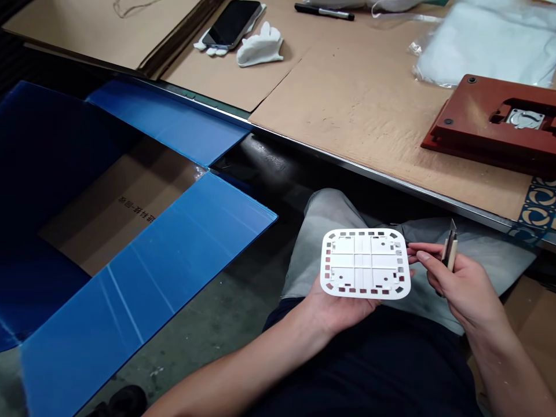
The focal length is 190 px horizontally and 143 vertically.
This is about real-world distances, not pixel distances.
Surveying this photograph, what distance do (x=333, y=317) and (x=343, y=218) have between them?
31.7 cm

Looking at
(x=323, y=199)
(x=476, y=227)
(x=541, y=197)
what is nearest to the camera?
(x=541, y=197)

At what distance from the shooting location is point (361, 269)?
16.5cm

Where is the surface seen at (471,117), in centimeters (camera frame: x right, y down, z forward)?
(24.4, -15.9, 17.7)

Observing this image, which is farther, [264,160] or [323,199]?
[264,160]

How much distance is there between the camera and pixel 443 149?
0.231 meters

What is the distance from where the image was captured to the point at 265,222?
12.59 inches

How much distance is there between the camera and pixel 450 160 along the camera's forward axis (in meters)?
0.230

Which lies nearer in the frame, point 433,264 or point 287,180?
point 433,264

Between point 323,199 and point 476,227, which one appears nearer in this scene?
point 476,227

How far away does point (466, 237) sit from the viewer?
0.968 feet

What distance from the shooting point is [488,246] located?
0.255 m

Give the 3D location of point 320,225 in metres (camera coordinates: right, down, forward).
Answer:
(0.105, 0.055, 0.448)

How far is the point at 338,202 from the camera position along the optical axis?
1.675 feet

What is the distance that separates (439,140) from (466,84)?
0.093 m

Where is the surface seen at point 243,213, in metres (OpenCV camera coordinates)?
(-0.053, 0.012, 0.349)

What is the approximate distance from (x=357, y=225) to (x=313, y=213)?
4.87 inches

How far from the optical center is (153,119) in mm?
528

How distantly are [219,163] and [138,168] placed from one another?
523mm

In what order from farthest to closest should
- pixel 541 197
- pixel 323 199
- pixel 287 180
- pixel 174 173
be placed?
pixel 287 180 > pixel 174 173 > pixel 323 199 > pixel 541 197

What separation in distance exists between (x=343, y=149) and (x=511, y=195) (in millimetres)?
280

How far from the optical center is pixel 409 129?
26.4cm

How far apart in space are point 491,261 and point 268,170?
107.3 cm
